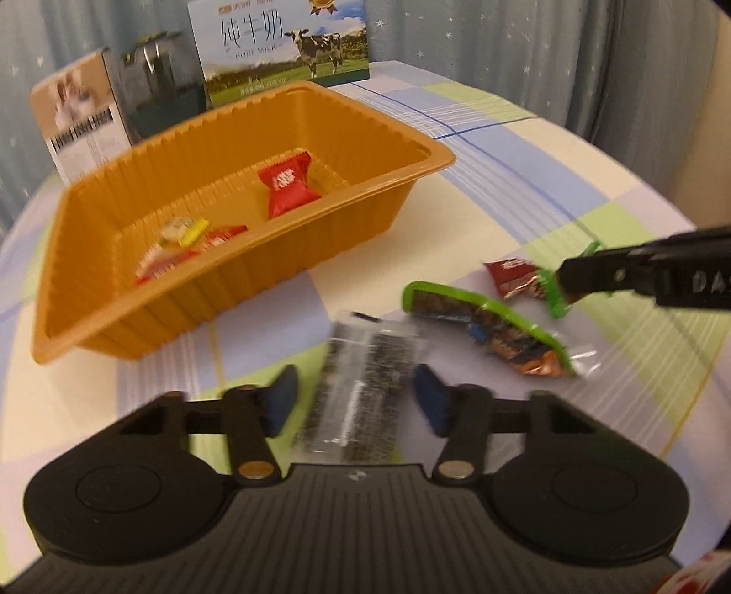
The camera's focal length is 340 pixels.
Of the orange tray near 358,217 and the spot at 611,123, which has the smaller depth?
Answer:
the orange tray near 358,217
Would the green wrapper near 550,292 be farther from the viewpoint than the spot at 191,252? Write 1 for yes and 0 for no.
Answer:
0
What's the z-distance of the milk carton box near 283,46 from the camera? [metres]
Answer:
0.414 m
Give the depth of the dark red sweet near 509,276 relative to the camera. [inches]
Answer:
7.6 in
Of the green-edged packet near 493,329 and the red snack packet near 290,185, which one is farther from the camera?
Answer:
the red snack packet
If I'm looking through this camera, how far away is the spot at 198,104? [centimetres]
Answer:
42.2 cm
